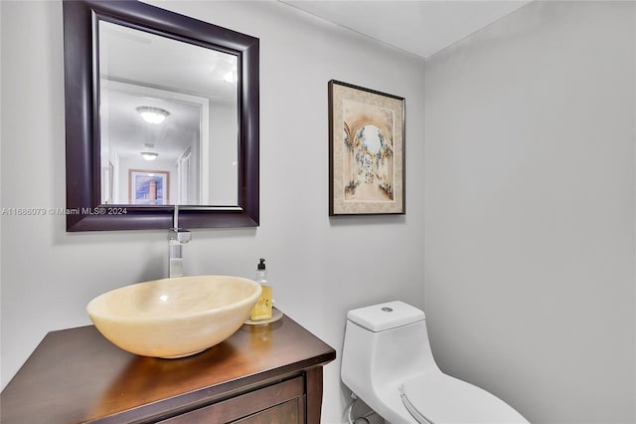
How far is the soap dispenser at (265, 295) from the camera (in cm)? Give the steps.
Opposite edges: (264, 258), (255, 321)
True size ≈ 22.3 cm
Size in the image = √((264 − 255)² + (321 − 258)²) = 64 px
Focal length ≈ 310 px
Distance from the camera = focal length × true size / size in the image = 310 × 22.3 / 64 = 108.0 cm
